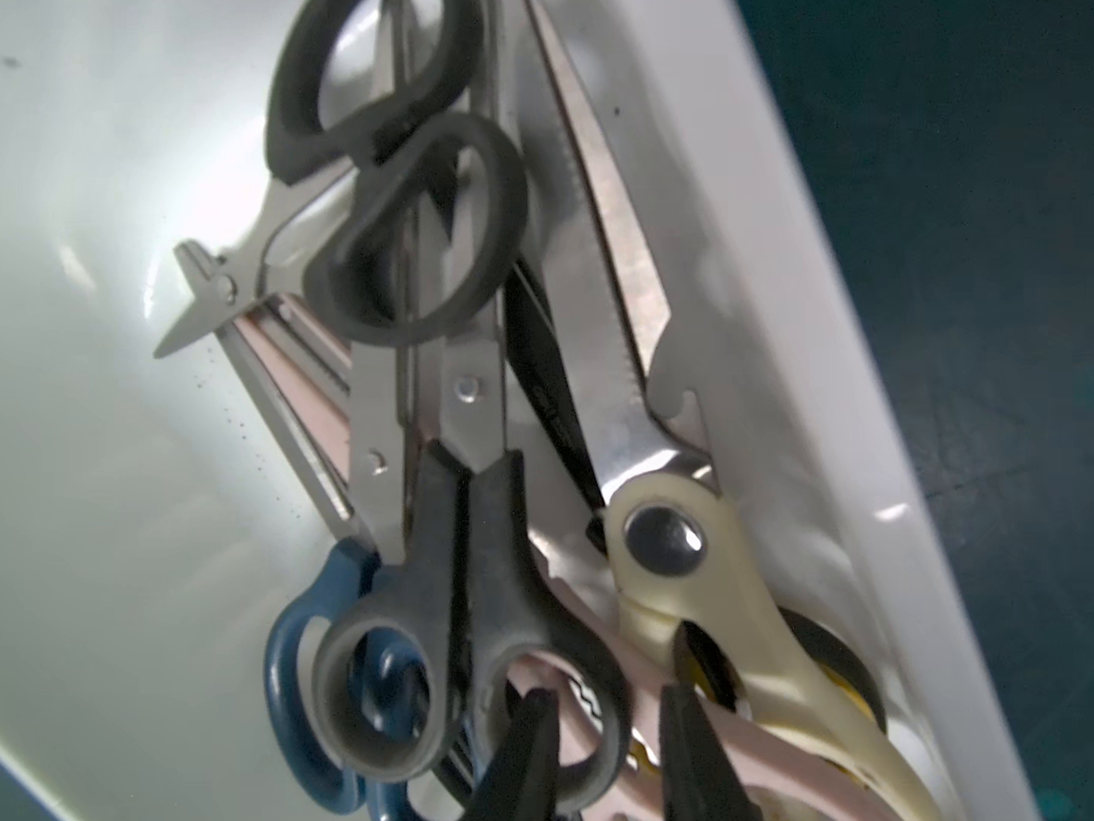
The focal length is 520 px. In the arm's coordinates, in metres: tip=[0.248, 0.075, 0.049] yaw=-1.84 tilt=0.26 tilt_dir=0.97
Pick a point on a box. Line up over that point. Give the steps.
Box: at (3, 380)
Where the gripper would land: (591, 729)
Offset right in the image: about -0.128 m
Offset up in the image: about 0.051 m
Image right, in the arm's axes = (cos(yaw), sin(yaw)) = (cos(-1.84), sin(-1.84)) = (-0.266, -0.964)
Image up, in the arm's axes = (-sin(yaw), cos(yaw)) = (0.964, -0.266)
Move = offset right * image right + offset up * image up = -0.128 * (-0.266, -0.964) + 0.051 * (0.964, -0.266) = (0.083, 0.110) m
Target = tip + move = (0.248, 0.075) + (0.083, 0.110) = (0.331, 0.185) m
Distance to move = sqrt(0.083^2 + 0.110^2) = 0.138 m
Lined up already (within 0.02 m)? 0.138 >= 0.02, so no
